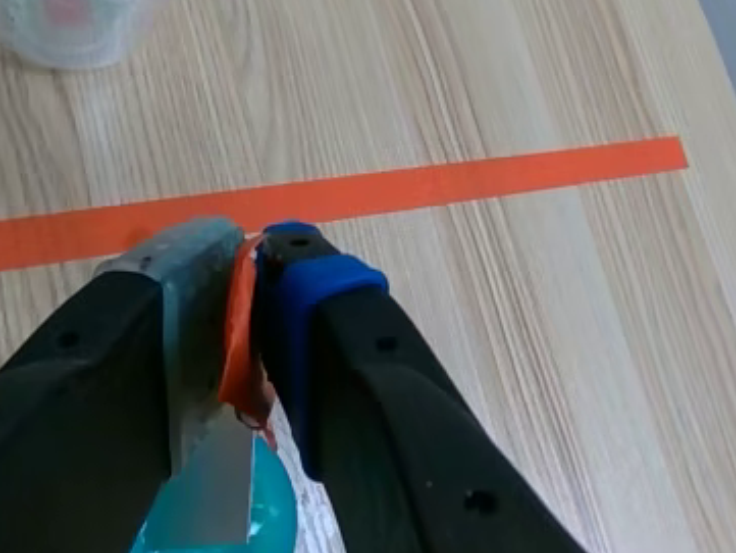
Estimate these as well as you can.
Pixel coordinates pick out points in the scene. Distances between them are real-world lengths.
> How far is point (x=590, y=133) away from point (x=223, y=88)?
206 mm.
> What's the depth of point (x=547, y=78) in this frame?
437 mm.
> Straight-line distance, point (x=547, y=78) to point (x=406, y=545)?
402 mm.
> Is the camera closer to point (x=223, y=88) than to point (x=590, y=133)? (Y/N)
Y.
